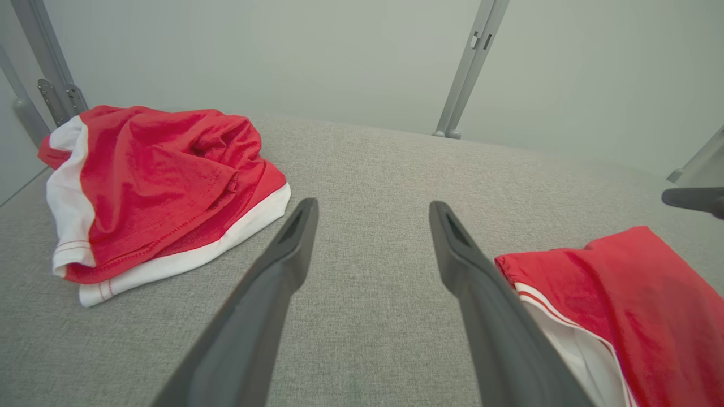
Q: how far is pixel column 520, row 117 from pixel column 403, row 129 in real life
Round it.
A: Straight line: 34 centimeters.
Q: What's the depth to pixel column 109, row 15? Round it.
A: Pixel column 109, row 15 sits about 55 centimeters away.
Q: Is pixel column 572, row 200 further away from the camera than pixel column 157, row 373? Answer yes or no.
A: yes
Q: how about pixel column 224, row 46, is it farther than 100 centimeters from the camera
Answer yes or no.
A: no
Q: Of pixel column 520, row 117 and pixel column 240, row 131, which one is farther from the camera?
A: Pixel column 520, row 117, I'd say.
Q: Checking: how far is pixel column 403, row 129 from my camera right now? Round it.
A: 77 centimeters from the camera.
